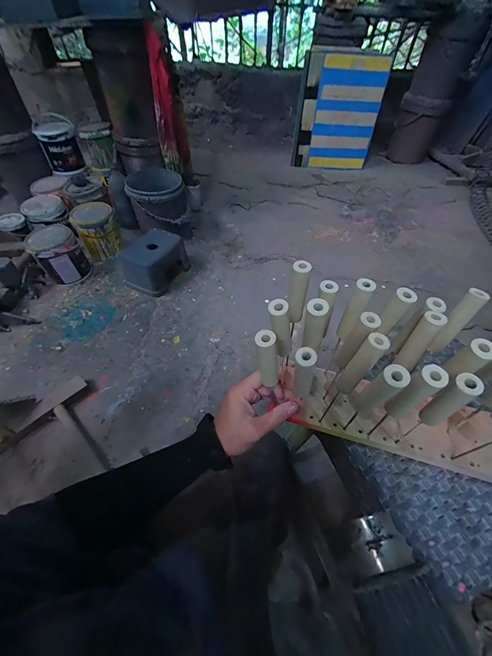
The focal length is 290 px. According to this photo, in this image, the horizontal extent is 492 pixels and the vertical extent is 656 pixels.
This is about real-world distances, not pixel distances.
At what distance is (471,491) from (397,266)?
4.078 feet

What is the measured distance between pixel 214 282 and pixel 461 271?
3.685 feet

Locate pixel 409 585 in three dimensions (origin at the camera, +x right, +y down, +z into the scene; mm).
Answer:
(98, 155, 169)

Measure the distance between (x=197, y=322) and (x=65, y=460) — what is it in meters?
0.636

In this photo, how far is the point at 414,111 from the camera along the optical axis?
7.084ft

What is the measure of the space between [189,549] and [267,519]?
14.3cm

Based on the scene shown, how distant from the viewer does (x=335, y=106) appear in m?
1.975

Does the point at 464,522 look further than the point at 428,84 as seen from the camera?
No

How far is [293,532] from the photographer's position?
711 mm

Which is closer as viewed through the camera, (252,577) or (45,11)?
(252,577)

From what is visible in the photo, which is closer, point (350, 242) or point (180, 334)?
point (180, 334)

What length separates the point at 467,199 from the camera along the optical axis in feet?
5.715

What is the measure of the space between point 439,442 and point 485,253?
4.783 ft

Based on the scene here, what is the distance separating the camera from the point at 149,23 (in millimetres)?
1096

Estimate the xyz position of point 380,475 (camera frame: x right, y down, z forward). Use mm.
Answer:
(170, 186, 358)

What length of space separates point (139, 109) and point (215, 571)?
172.4cm

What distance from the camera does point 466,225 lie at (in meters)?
1.562

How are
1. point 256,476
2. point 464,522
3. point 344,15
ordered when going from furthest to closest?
point 344,15 > point 256,476 > point 464,522

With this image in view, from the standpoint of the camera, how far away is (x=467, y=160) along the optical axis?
2.097 meters

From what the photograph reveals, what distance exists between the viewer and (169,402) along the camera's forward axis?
0.961 meters

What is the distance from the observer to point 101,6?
1052 millimetres

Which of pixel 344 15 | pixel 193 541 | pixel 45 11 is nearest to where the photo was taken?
pixel 193 541

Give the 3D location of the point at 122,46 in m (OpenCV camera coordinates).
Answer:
(-0.487, -1.108, 1.158)
